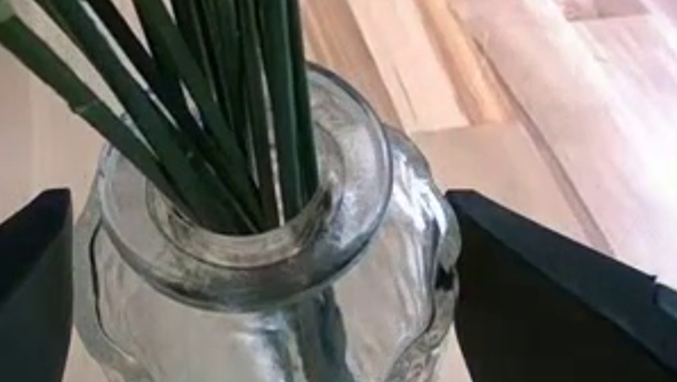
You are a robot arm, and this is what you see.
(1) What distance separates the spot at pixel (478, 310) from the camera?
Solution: 10.0 centimeters or so.
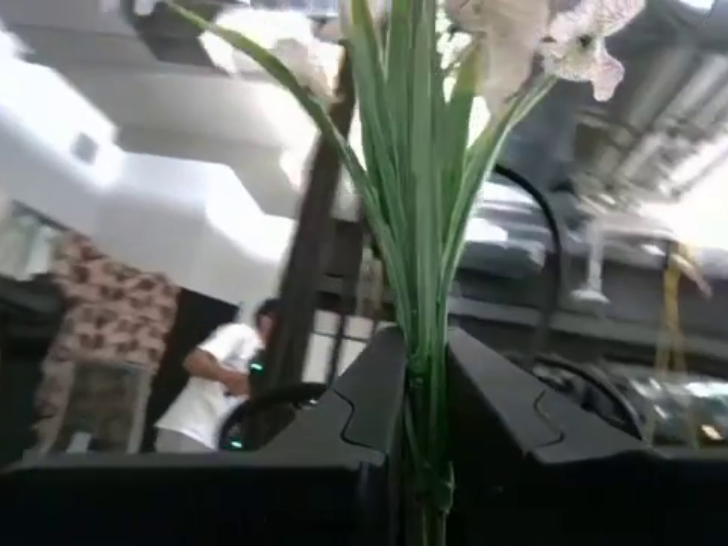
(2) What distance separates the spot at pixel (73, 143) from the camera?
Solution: 356.6 centimeters or so.
